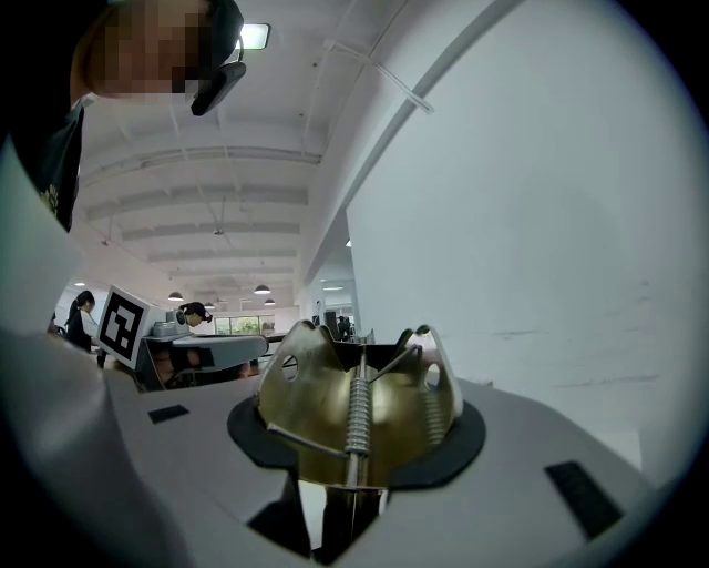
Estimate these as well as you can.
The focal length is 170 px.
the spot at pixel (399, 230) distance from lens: 32.6 inches
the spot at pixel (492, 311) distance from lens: 16.7 inches
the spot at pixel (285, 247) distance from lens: 201.4 inches
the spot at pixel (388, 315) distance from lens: 37.1 inches
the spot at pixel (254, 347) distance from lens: 6.5 inches
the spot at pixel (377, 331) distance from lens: 41.7 inches
